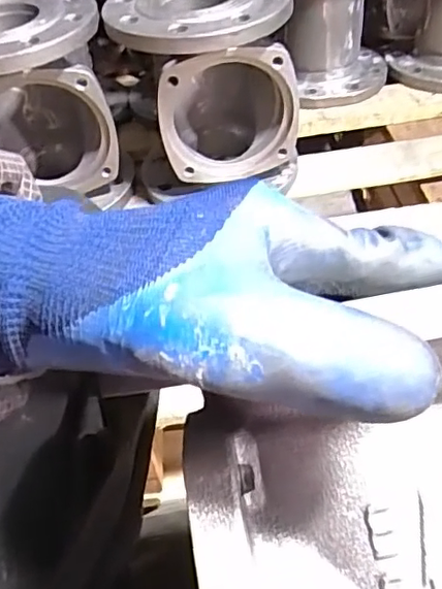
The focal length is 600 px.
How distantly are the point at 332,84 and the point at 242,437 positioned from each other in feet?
2.393

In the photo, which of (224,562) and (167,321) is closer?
(167,321)

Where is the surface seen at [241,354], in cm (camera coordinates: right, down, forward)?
(0.5, 1.5, 15.6)

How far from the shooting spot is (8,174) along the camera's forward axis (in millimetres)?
214

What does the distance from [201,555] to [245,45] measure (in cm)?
49.4

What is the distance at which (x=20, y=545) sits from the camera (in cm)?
29.3

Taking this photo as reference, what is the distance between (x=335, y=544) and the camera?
0.210 metres

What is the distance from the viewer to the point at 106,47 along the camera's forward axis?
1.068 metres

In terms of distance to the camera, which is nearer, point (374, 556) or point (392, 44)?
point (374, 556)

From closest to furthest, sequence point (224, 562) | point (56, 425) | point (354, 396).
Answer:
1. point (354, 396)
2. point (224, 562)
3. point (56, 425)

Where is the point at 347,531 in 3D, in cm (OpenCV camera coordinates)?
(4.3, 8.1, 20.9)

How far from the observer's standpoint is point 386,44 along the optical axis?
918mm

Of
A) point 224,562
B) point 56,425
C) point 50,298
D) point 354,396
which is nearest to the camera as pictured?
point 354,396

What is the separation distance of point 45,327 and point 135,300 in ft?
0.105

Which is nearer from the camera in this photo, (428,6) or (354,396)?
(354,396)

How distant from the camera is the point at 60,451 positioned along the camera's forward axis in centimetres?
27.8

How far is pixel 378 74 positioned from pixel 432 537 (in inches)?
30.38

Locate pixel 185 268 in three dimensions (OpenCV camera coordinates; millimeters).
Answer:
(-10, -7, 167)

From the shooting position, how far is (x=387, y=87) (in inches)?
33.42

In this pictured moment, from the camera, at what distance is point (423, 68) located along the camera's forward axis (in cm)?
84.1

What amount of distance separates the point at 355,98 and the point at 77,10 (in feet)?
1.329

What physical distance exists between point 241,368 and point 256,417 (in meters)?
0.076

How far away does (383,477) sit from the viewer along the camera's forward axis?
0.683 feet
